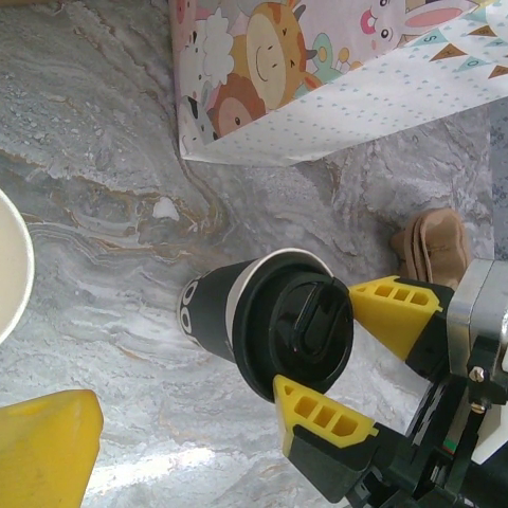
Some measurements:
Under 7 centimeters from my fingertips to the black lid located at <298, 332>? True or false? False.
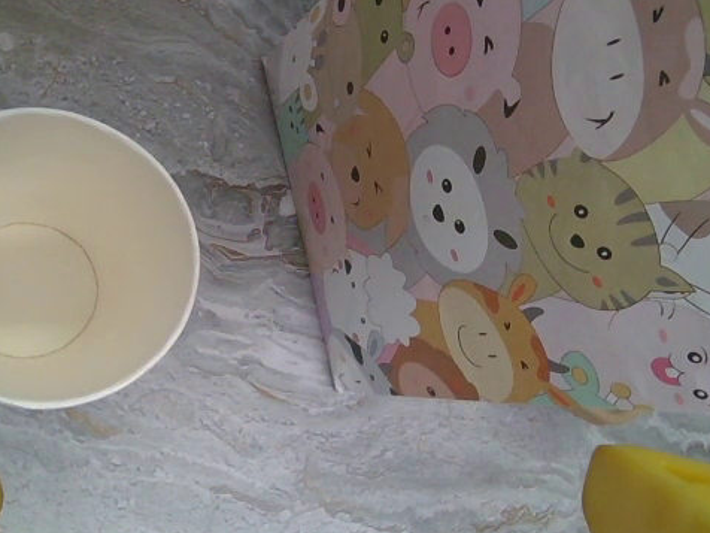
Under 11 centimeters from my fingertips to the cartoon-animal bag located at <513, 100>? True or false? False.
